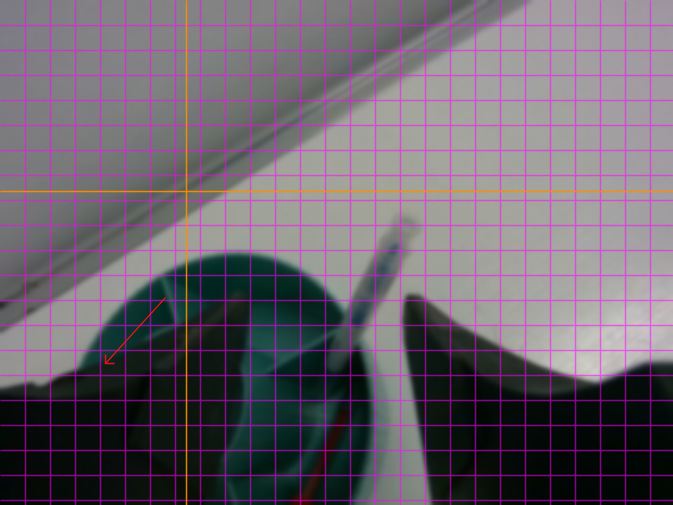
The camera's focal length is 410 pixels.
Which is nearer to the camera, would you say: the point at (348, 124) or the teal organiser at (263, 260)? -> The teal organiser at (263, 260)
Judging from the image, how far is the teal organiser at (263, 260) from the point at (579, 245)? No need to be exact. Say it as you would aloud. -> One hundred ninety-nine millimetres
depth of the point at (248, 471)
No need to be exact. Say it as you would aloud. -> One hundred sixty-seven millimetres
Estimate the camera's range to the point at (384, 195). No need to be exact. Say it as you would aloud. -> Three hundred eight millimetres
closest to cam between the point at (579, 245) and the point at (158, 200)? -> The point at (579, 245)
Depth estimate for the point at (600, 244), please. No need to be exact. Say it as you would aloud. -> Two hundred fifty-seven millimetres
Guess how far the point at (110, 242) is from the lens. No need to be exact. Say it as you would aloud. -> Three hundred eighty millimetres
